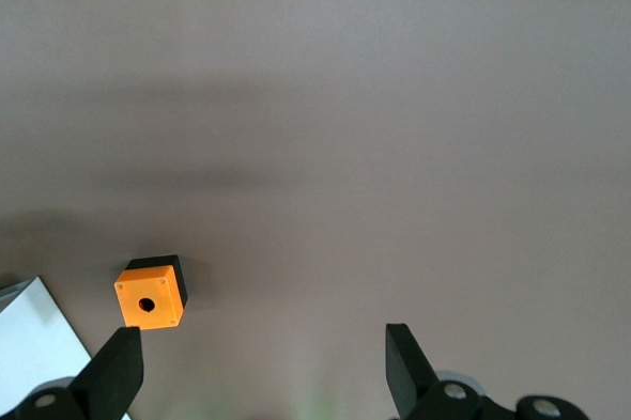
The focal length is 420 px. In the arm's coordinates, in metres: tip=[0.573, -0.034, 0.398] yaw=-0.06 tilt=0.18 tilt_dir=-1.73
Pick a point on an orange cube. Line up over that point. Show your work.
Orange cube: at (148, 297)
Going straight down, the gripper lands at: (285, 138)
Offset right in the image: about -0.184 m
Offset up in the image: about -0.202 m
Image right, in the arm's axes = (cos(yaw), sin(yaw)) = (cos(-0.06), sin(-0.06)) = (0.998, -0.060)
Image up, in the arm's axes = (-sin(yaw), cos(yaw)) = (0.060, 0.998)
Move = offset right * image right + offset up * image up = -0.184 * (0.998, -0.060) + (-0.202) * (0.060, 0.998) = (-0.196, -0.191) m
Goal = tip + move = (0.573, -0.034) + (-0.196, -0.191) = (0.377, -0.225) m
Distance to move = sqrt((-0.196)^2 + (-0.191)^2) = 0.274 m
Lined up before the move (within 0.02 m)? 0.274 >= 0.02, so no
